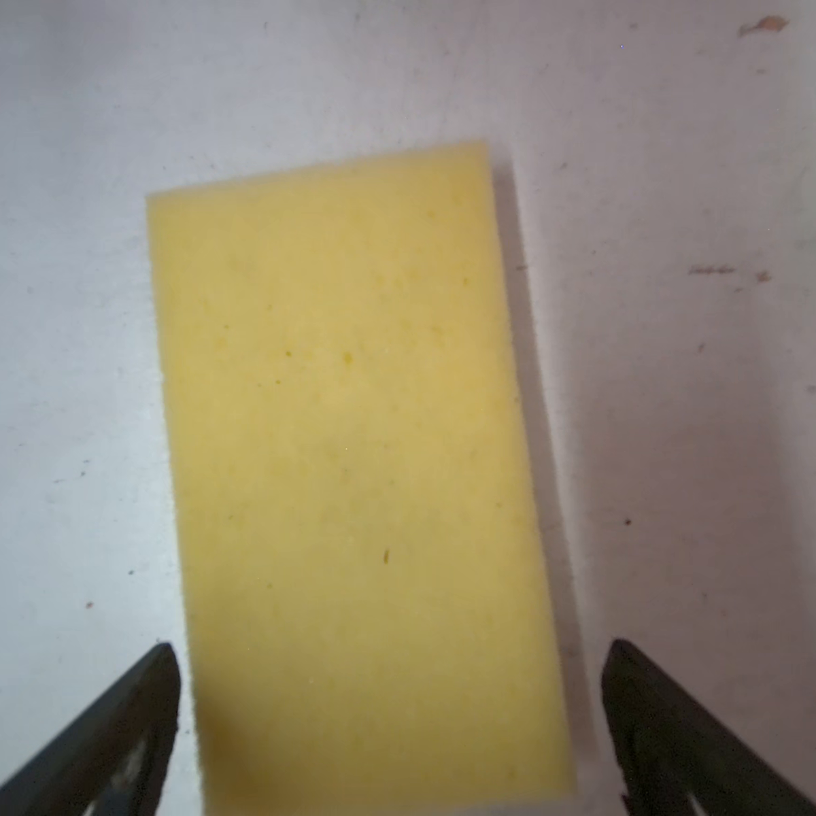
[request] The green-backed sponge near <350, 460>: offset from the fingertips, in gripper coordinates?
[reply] Left by 0.8 centimeters, up by 4.0 centimeters, forward by 1.2 centimeters.
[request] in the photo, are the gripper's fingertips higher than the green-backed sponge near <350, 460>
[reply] No.
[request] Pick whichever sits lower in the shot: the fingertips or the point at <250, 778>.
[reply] The point at <250, 778>.
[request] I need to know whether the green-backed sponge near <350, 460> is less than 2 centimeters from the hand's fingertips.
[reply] No.
